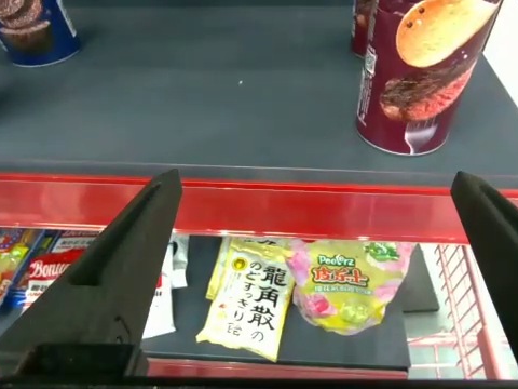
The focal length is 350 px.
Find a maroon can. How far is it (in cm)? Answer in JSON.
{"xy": [418, 76], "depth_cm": 20.0}
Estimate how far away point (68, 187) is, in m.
0.24
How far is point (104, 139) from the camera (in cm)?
26.3
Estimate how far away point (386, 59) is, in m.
0.20
